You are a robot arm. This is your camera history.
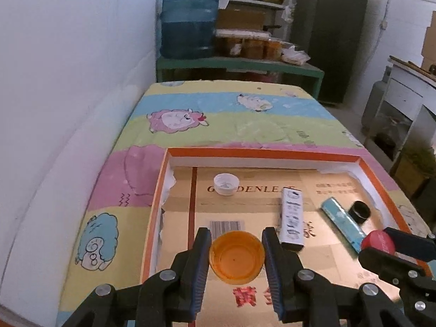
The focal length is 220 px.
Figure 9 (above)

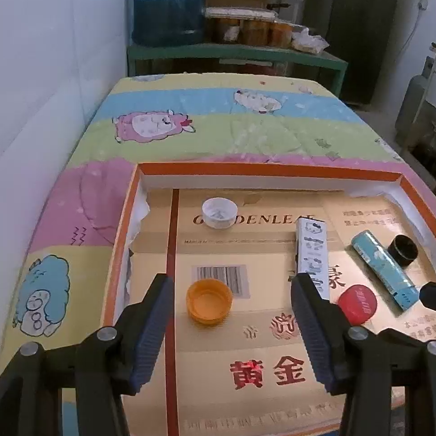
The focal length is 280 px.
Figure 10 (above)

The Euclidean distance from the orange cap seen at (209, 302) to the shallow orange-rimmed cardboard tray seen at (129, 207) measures 0.10 m.
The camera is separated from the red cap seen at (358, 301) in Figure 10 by 0.18 m.
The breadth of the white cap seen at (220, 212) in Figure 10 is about 0.03 m.
